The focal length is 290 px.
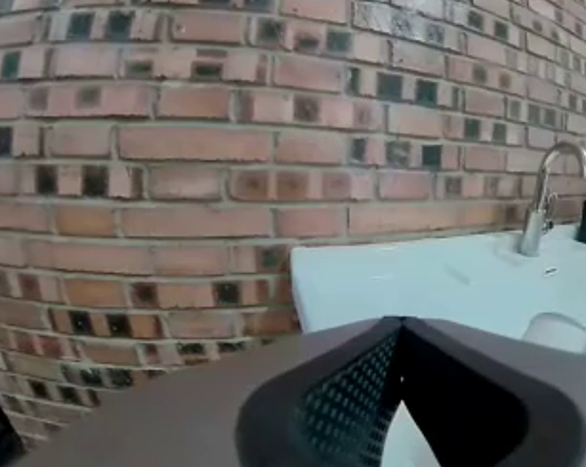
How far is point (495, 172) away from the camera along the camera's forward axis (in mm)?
500

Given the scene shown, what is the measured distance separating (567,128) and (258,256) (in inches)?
32.07

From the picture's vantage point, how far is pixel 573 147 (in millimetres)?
337

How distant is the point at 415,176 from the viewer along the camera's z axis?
0.487 meters

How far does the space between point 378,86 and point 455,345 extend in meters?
0.469

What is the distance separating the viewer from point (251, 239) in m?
0.495

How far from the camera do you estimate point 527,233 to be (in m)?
0.479

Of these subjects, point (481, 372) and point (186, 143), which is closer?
point (481, 372)

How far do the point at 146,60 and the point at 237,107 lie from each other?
0.544 ft

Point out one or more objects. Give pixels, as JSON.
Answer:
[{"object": "cup", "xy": [564, 330]}]

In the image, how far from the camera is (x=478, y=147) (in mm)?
481

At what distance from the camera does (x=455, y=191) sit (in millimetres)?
503

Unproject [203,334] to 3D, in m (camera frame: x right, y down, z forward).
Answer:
(-0.163, 0.179, 0.536)

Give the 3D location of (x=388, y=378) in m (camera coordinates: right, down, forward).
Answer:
(0.031, 0.055, 0.099)

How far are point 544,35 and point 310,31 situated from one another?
1.980 feet

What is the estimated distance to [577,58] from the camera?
0.426m

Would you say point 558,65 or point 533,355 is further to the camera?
point 558,65
